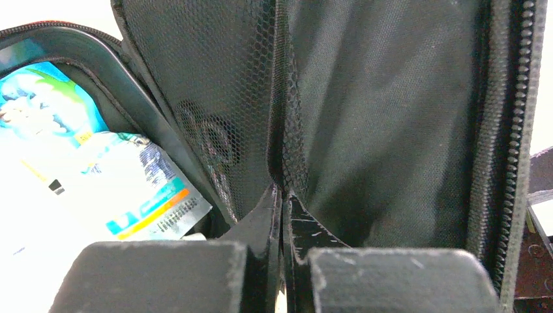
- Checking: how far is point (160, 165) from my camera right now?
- Around 27.8 cm.
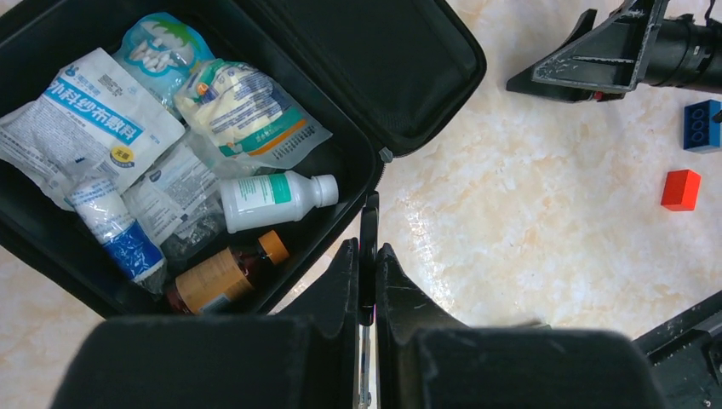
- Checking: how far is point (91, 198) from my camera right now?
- Around 25.4 cm.
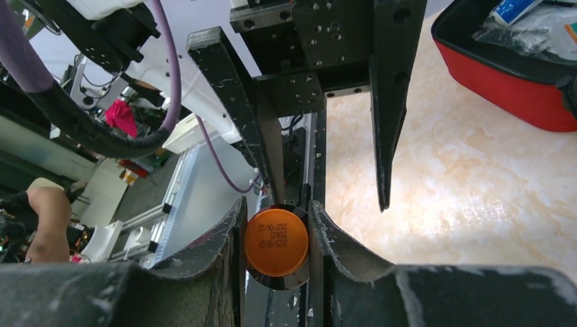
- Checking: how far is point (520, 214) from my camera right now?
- Around 31.2 cm.
